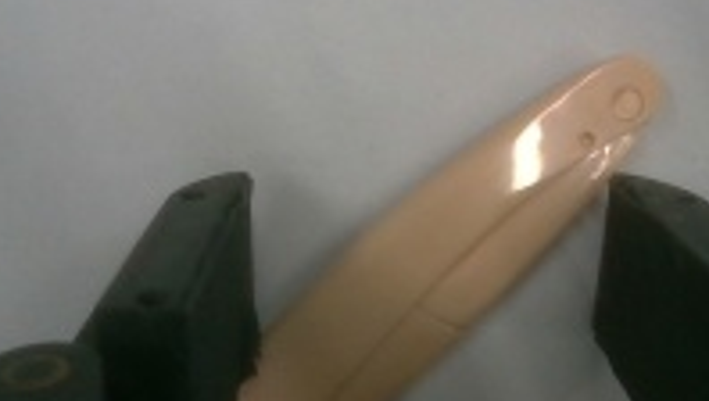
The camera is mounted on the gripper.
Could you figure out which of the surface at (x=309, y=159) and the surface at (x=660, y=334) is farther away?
The surface at (x=309, y=159)
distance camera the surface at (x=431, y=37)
Approximately 11.0 cm
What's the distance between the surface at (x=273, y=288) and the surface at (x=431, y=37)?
Approximately 4.2 cm
